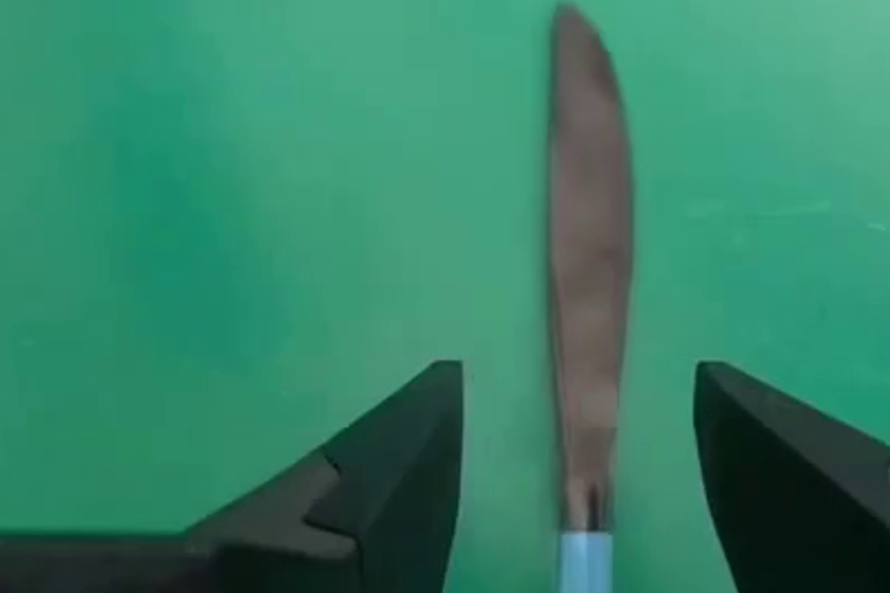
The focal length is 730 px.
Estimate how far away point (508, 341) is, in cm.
15.2
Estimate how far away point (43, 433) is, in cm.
13.4
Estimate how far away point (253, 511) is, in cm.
6.1
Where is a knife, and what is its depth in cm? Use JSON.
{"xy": [591, 193], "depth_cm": 17.0}
